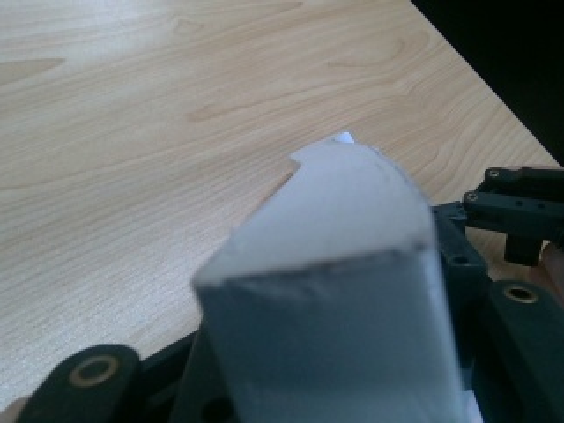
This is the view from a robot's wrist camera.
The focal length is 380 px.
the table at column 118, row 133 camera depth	0.186m
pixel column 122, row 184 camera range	0.176m
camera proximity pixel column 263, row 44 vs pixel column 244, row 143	pixel column 244, row 143
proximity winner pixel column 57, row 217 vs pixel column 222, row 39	pixel column 57, row 217
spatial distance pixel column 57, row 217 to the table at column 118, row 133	0.049m
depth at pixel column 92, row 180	0.172m
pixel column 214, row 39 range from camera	0.237m
